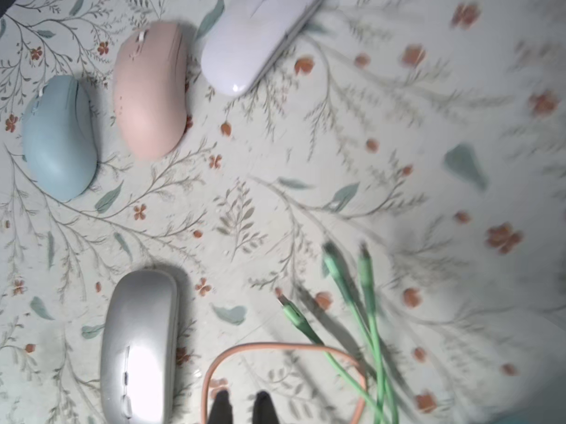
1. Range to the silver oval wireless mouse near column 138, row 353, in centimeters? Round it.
Estimated at 22 centimeters.
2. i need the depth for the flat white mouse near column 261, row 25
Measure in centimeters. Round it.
I'd say 23 centimeters.
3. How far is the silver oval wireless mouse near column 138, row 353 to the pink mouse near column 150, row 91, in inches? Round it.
~7 inches
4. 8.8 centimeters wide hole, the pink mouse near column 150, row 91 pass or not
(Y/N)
Y
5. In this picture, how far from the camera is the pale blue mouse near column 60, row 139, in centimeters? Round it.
Its depth is about 26 centimeters.
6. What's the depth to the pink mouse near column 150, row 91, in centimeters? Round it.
The camera is 24 centimeters from the pink mouse near column 150, row 91.
